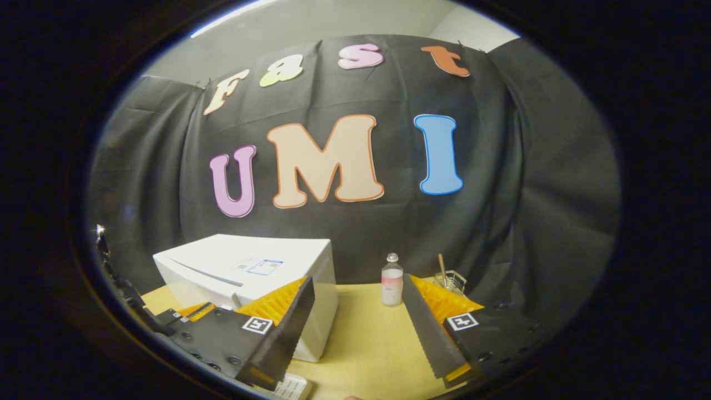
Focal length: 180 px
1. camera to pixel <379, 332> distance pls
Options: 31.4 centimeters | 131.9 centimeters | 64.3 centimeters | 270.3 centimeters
31.4 centimeters
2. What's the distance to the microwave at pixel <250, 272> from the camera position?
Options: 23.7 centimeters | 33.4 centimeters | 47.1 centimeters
23.7 centimeters
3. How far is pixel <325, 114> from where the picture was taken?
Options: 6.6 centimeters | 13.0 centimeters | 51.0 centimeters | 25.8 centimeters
51.0 centimeters
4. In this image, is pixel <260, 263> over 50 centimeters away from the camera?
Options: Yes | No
No
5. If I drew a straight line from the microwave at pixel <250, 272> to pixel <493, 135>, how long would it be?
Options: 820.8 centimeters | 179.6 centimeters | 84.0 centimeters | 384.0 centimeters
84.0 centimeters
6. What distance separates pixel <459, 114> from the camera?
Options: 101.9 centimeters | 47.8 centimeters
47.8 centimeters
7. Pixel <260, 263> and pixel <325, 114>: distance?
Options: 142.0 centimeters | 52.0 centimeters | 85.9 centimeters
52.0 centimeters
